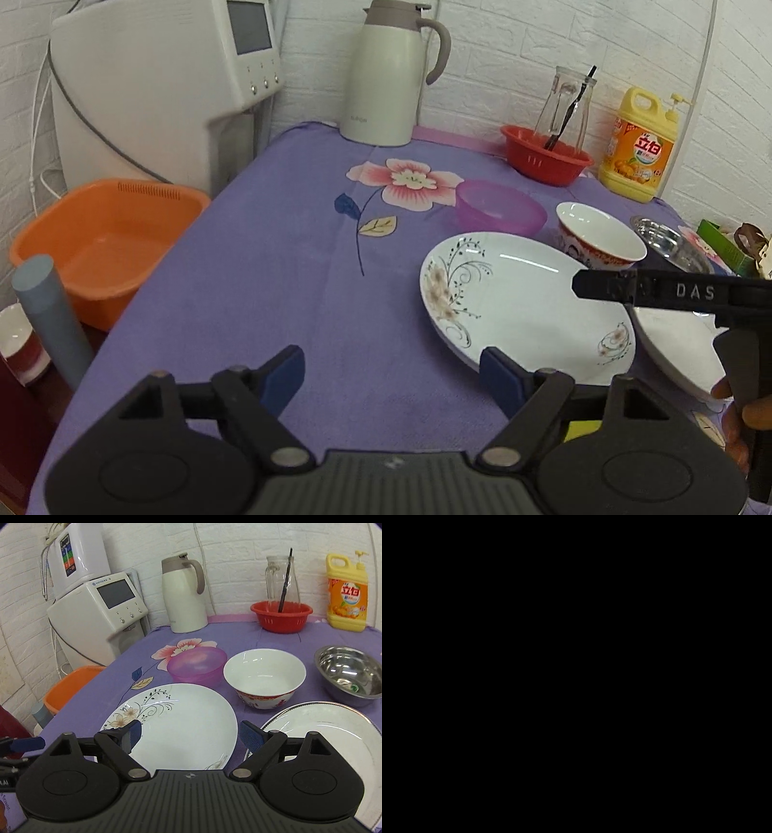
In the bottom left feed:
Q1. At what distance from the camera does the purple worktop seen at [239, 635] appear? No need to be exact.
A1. 45 cm

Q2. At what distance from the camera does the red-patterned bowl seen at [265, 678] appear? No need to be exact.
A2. 26 cm

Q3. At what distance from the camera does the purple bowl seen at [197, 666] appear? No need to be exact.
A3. 33 cm

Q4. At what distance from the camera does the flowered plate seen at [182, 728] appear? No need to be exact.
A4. 23 cm

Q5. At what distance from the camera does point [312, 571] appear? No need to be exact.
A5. 40 cm

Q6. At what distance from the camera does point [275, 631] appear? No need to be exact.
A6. 42 cm

